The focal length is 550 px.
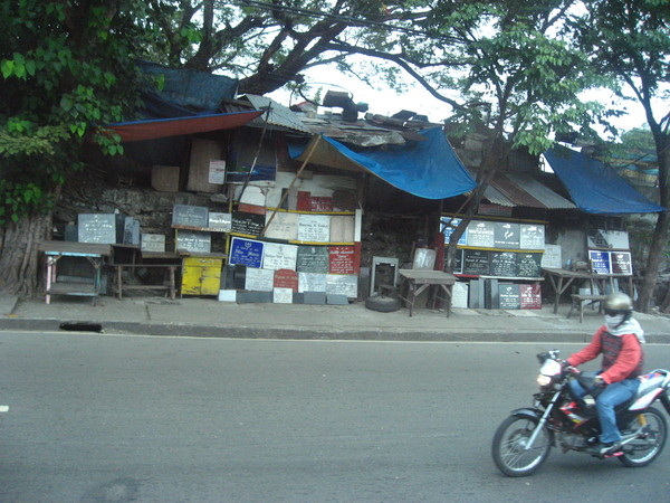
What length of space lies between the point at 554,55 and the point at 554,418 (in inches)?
296

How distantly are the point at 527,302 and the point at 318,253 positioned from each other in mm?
4810

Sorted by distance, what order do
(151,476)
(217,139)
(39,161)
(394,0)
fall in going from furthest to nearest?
(394,0) > (217,139) > (39,161) > (151,476)

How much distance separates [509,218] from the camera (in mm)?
12250

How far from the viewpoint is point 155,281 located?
1079 centimetres

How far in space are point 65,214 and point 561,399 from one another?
354 inches

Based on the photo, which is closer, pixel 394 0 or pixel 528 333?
pixel 528 333

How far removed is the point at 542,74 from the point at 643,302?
650 cm

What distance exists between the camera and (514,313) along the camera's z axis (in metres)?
11.6

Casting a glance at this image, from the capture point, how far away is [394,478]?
156 inches

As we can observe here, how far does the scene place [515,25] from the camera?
10.1m

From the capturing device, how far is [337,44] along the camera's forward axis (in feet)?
48.1

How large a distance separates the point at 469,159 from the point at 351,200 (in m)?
3.46

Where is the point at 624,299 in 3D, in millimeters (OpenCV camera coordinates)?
(2204, 361, 4180)

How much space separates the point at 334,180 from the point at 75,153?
4864 mm

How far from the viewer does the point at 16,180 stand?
896 cm

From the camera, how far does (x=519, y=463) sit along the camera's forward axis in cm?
414

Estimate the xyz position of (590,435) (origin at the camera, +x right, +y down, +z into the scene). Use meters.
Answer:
(1.96, 1.41, 4.22)

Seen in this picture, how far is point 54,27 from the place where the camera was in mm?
8852

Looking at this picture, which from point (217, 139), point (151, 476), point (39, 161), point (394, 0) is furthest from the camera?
point (394, 0)

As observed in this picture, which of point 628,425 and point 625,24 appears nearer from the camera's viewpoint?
point 628,425

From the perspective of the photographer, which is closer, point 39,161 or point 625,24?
point 39,161

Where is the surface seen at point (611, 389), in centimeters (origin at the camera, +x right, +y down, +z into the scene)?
(210, 105, 417)
